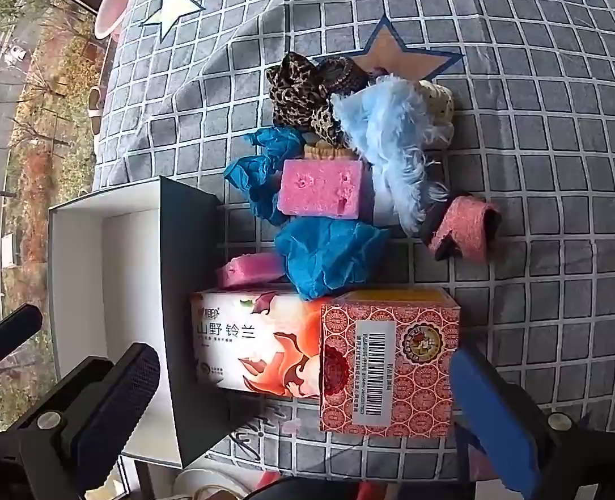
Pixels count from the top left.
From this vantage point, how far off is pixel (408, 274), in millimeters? ~323 millimeters.
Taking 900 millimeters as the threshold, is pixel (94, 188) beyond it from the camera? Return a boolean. False
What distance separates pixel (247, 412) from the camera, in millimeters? ~366 millimeters.
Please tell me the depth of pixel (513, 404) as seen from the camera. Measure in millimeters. ~73 millimeters.
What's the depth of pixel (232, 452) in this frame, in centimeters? ~36.4 centimeters.
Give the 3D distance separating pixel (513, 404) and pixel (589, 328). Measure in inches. ~11.8 inches.
